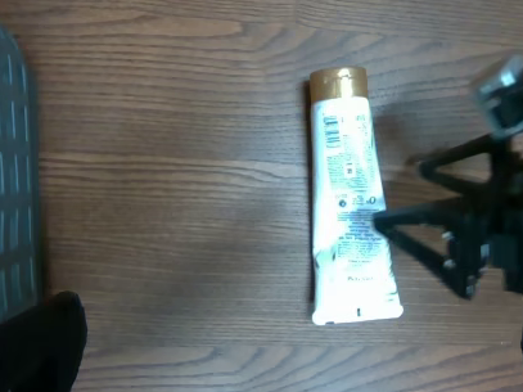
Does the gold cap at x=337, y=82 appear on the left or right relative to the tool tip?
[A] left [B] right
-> [B]
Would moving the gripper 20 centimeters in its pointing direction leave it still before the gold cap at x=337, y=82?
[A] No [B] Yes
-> [B]
